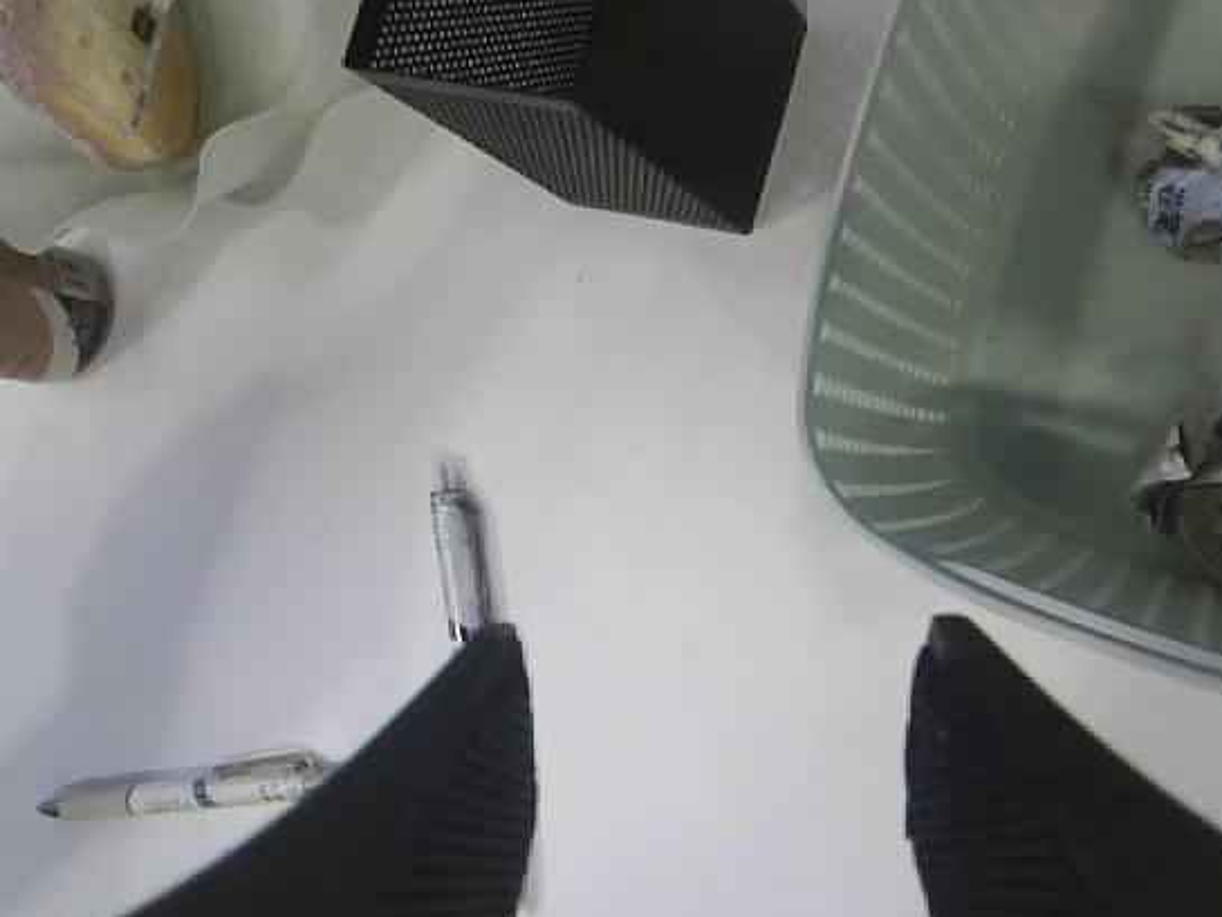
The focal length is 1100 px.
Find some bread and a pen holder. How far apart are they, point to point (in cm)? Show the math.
Bread: pixel (97, 57), depth ≈ 40.4 cm
Pen holder: pixel (615, 59), depth ≈ 25.8 cm
Gap in the image plane ≈ 20.8 cm
Depth gap = 40.4 - 25.8 = 14.6 cm
Straight-line distance = sqrt(gap in the image plane^2 + depth gap^2) = sqrt(20.8^2 + 14.6^2) = 25.4 cm
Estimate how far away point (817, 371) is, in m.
0.238
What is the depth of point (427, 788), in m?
0.084
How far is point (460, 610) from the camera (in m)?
0.363
